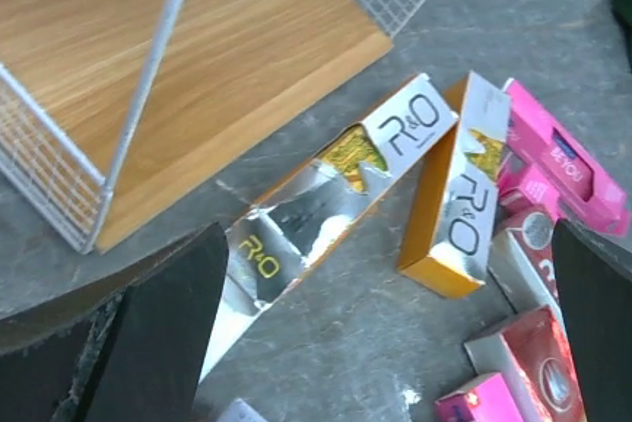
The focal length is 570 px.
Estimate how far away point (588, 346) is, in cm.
12.1
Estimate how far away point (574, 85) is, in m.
0.652
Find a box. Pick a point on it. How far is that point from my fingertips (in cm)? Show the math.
Where the fingertips would meet: at (387, 236), depth ≈ 14.9 cm
Box: at (445, 250), depth ≈ 38.3 cm
Ahead = object depth − fingertip depth = 38.3 − 14.9 = 23.4 cm
Right of the fingertips ≈ 3.7 cm
Down from the fingertips ≈ 3.9 cm
Total distance = √(ahead² + right² + down²) = √(23.4² + 3.7² + 3.9²) = 24.0 cm
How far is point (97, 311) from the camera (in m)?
0.087
